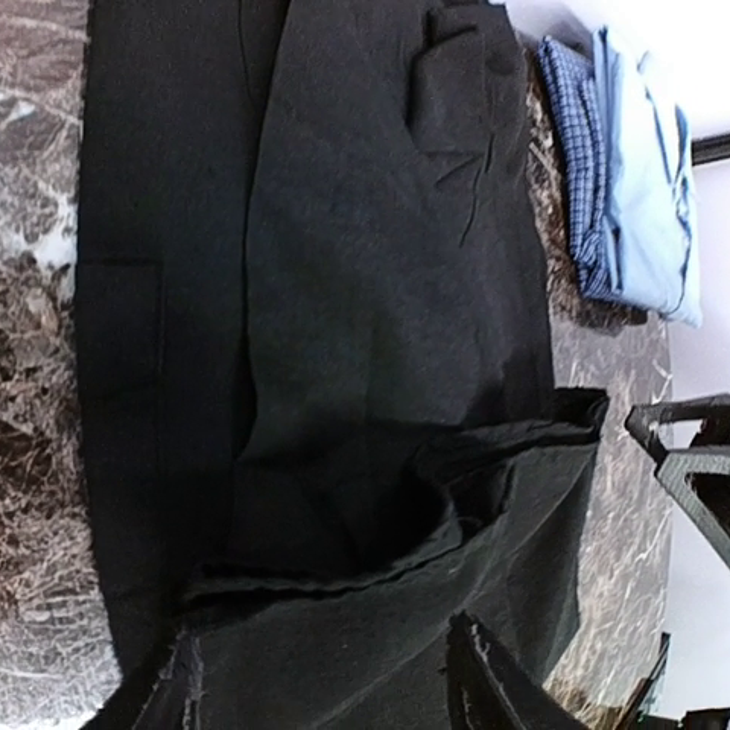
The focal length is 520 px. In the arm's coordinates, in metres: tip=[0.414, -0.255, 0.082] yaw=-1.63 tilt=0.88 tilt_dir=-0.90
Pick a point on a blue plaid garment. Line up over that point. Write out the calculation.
Blue plaid garment: pixel (568, 72)
Where the gripper would land: (182, 578)
Gap right in the image ~ 0.290 m
Gap up in the image ~ 0.310 m
Image right, in the arm's axes = (cos(yaw), sin(yaw)) = (cos(-1.63), sin(-1.63)) = (-0.059, -0.998)
Image up, in the arm's axes = (-sin(yaw), cos(yaw)) = (0.998, -0.059)
Move = gap right * image right + gap up * image up = 0.290 * (-0.059, -0.998) + 0.310 * (0.998, -0.059) = (0.292, -0.308) m
New position = tip + move = (0.414, -0.255) + (0.292, -0.308) = (0.706, -0.563) m
Length of the move = sqrt(0.292**2 + (-0.308)**2) = 0.424 m
Lined up to begin with (within 0.02 m)? 0.424 >= 0.02, so no
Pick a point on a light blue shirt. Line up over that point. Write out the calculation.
Light blue shirt: pixel (650, 206)
Where the gripper would land: (182, 578)
Gap right in the image ~ 0.362 m
Gap up in the image ~ 0.209 m
Image right, in the arm's axes = (cos(yaw), sin(yaw)) = (cos(-1.63), sin(-1.63)) = (-0.059, -0.998)
Image up, in the arm's axes = (-sin(yaw), cos(yaw)) = (0.998, -0.059)
Move = gap right * image right + gap up * image up = 0.362 * (-0.059, -0.998) + 0.209 * (0.998, -0.059) = (0.187, -0.374) m
New position = tip + move = (0.414, -0.255) + (0.187, -0.374) = (0.601, -0.629) m
Length of the move = sqrt(0.187**2 + (-0.374)**2) = 0.418 m
Lined up to begin with (within 0.02 m)? 0.418 >= 0.02, so no
